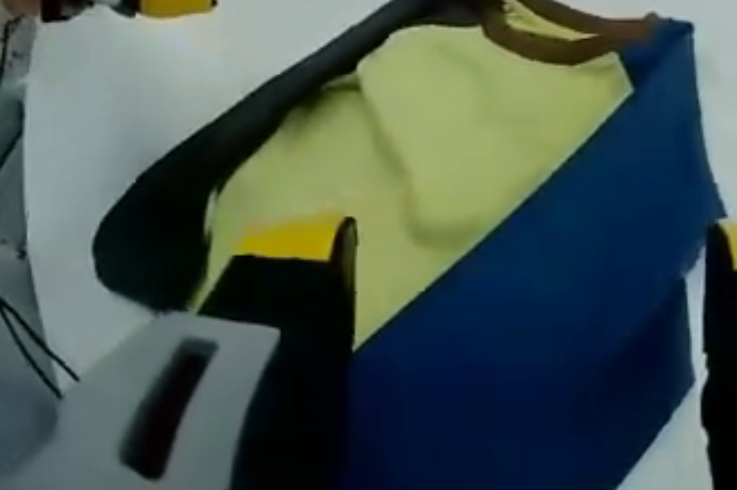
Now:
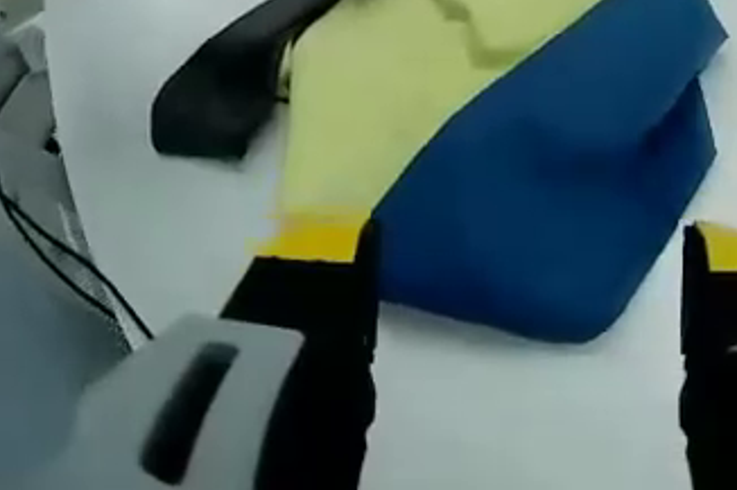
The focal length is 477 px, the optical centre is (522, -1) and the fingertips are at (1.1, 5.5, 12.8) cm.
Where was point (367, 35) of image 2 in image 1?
[301, 178]
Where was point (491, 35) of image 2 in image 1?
[431, 203]
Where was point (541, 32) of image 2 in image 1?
[492, 201]
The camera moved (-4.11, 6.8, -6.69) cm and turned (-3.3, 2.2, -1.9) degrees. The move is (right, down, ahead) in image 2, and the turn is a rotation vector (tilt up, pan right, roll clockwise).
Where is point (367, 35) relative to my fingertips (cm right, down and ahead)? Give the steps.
Same point in image 1: (301, 178)
Lens distortion: too large to triangulate
Depth: about 32.7 cm
Right of the camera: about -11.0 cm
Down from the camera: about 2.5 cm
From the fingertips = (right, down, depth) - fingertips = (-11.0, 2.5, 32.7) - (1.1, 5.5, 12.8) = (-12.1, -3.0, 19.9) cm
Between the fingers? no
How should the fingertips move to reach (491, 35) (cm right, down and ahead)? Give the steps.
Same point in image 1: (431, 203)
Lens distortion: too large to triangulate
Depth: about 30.4 cm
Right of the camera = (x - centre x) * depth / focal length = (491 - 522) * 30.4 / 477 = -2.0 cm
Down from the camera = (y - centre y) * depth / focal length = (35 - (-1)) * 30.4 / 477 = 2.3 cm
From the fingertips = (right, down, depth) - fingertips = (-2.0, 2.3, 30.4) - (1.1, 5.5, 12.8) = (-3.1, -3.2, 17.6) cm
Between the fingers? no
